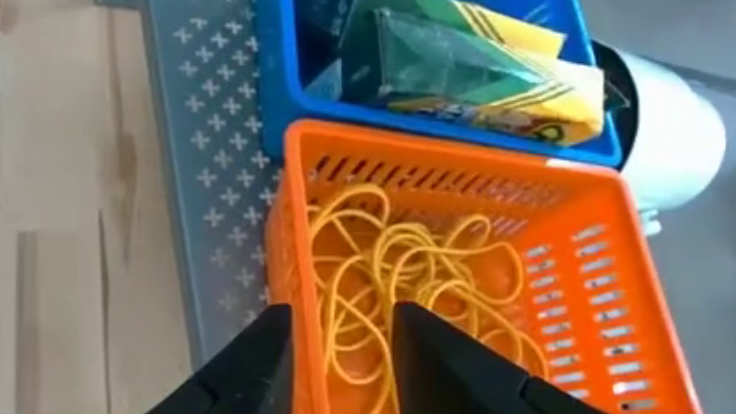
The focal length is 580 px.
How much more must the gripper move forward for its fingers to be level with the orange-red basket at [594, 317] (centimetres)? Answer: About 11.0cm, forward only.
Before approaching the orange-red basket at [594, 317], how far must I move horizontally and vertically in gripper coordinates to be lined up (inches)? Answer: Go 4.3in right and 2.2in down.
